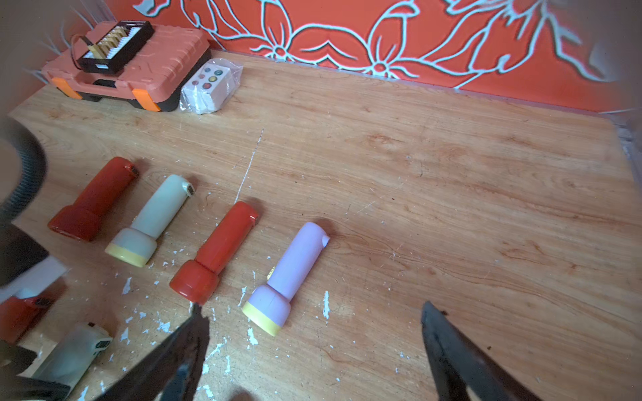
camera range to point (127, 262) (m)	0.278
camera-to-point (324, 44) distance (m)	0.492
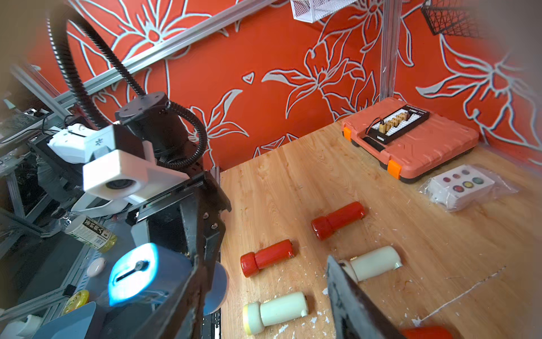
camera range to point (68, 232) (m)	0.597
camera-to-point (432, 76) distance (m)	0.572
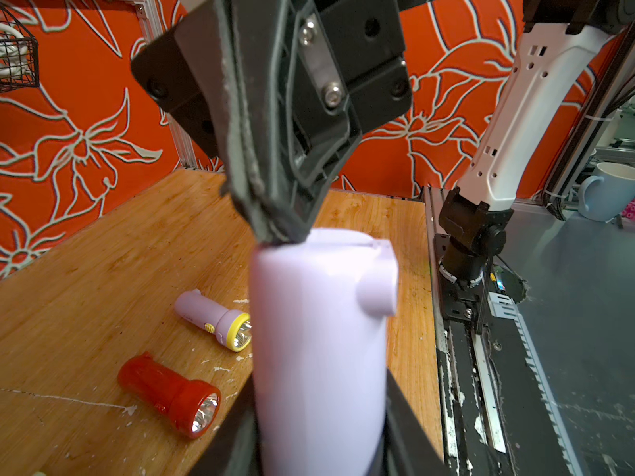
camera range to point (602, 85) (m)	0.513
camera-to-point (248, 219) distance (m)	0.060
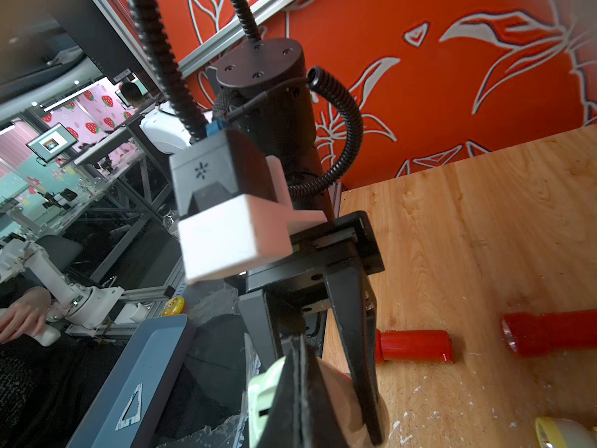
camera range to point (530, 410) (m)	0.276
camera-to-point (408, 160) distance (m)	0.641
